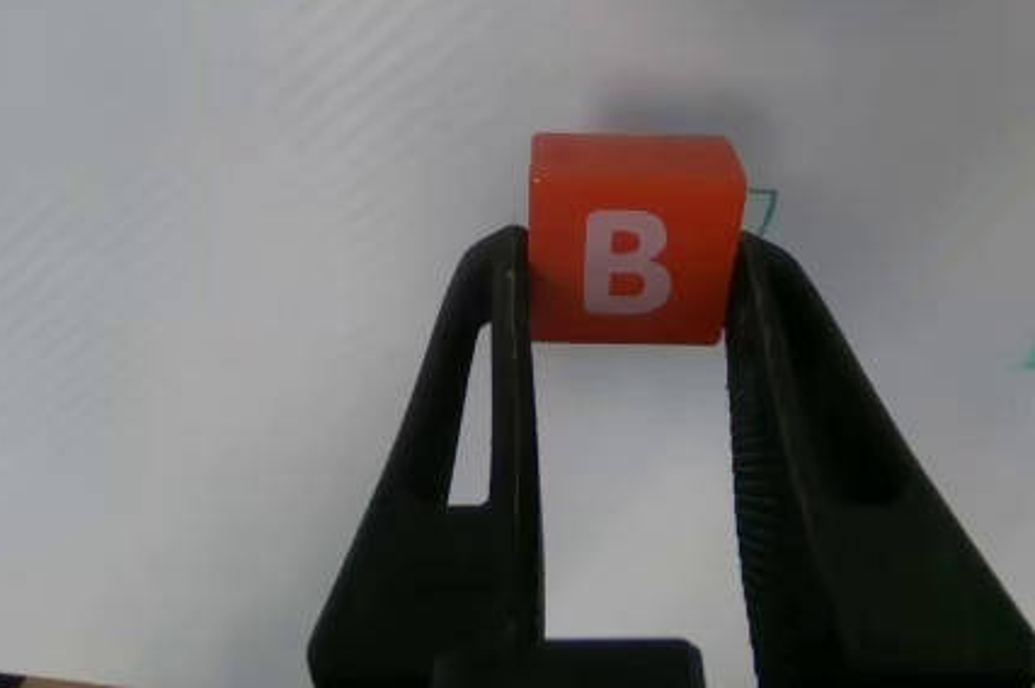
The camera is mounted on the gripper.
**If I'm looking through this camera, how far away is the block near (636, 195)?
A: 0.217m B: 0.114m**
B

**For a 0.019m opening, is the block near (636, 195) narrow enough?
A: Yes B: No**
B

